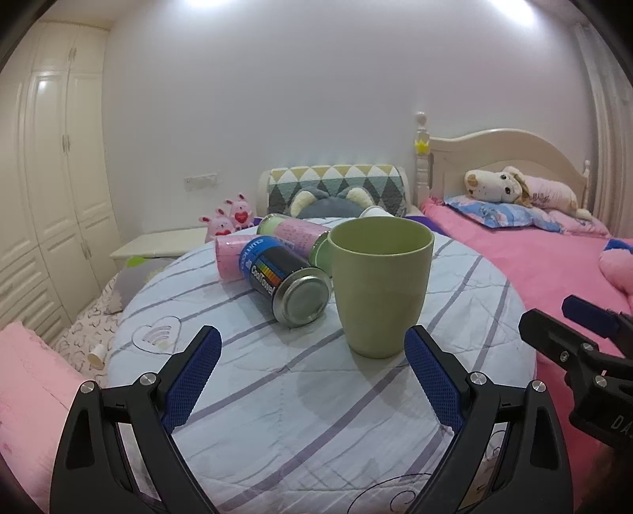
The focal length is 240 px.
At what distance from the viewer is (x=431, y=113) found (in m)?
1.020

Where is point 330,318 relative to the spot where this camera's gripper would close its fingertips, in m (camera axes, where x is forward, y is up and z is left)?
(0.110, -0.024, -0.020)

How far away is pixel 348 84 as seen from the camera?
1.009 meters

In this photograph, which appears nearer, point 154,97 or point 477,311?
point 477,311

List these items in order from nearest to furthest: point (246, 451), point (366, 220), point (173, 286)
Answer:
point (246, 451), point (366, 220), point (173, 286)

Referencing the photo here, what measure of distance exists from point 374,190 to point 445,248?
0.777 metres

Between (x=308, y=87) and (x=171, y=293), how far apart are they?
47.77 inches

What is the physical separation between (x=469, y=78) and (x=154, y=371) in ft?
5.526

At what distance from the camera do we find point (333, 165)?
121.7 centimetres

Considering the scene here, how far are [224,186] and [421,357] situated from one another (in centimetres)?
143.7

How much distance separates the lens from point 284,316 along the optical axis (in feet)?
0.711

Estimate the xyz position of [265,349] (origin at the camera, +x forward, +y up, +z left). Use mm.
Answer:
(203, -79, 41)

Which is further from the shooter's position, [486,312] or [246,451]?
[486,312]

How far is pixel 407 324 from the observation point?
167 millimetres

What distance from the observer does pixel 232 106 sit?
43.71 inches

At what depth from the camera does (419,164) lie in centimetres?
113.1

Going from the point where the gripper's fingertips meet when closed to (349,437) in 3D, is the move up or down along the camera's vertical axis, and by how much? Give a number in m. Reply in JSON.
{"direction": "down", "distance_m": 0.077}

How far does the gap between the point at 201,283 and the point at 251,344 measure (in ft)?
0.497

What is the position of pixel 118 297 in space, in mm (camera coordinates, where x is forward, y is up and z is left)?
(933, -191, 968)

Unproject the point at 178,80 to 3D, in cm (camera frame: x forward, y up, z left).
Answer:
(103.0, 110.8, 82.1)

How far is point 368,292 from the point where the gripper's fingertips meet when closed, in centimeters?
4.5

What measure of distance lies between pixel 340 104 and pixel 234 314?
1.207 metres

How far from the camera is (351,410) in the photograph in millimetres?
142

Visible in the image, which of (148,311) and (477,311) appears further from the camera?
(148,311)

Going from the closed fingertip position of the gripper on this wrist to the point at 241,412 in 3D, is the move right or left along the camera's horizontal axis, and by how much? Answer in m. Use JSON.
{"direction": "left", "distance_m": 0.048}

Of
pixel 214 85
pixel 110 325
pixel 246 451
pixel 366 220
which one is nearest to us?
pixel 246 451

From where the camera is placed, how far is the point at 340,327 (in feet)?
0.742
